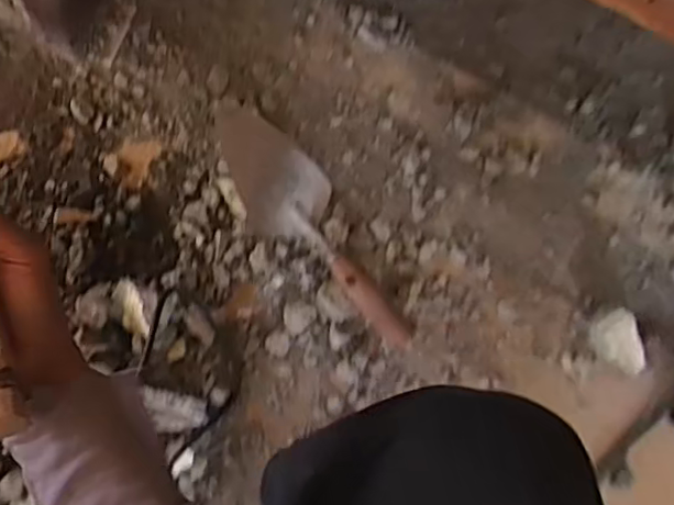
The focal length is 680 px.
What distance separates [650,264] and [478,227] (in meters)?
0.21

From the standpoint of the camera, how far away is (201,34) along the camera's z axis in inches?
28.43

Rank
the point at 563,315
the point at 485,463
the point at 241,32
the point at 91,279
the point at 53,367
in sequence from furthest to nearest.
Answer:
1. the point at 563,315
2. the point at 241,32
3. the point at 91,279
4. the point at 485,463
5. the point at 53,367

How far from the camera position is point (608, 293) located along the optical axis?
846 mm

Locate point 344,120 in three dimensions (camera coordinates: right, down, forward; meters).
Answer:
(0.001, -0.145, 0.767)

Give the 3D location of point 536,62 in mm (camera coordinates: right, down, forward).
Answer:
(205, -210, 828)

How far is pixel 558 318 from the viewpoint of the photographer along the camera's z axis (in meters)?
0.83

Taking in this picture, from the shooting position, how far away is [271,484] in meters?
0.63

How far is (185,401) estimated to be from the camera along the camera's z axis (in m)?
0.68

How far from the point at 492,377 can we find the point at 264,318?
0.26 metres

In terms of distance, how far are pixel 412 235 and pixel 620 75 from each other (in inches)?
11.63

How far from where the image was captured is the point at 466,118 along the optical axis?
31.51 inches

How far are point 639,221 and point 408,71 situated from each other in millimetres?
308

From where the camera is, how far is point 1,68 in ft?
2.17

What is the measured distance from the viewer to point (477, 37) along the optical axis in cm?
81.1

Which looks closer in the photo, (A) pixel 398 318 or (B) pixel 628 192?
(A) pixel 398 318

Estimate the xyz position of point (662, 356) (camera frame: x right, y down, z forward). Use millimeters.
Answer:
(337, 114, 854)

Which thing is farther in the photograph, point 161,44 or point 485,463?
point 161,44

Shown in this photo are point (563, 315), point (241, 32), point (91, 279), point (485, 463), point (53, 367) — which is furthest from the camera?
point (563, 315)

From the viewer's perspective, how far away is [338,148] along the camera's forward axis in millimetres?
763

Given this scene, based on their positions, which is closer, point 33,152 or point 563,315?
point 33,152

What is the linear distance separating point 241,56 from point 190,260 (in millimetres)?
231

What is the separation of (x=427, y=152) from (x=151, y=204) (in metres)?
0.31
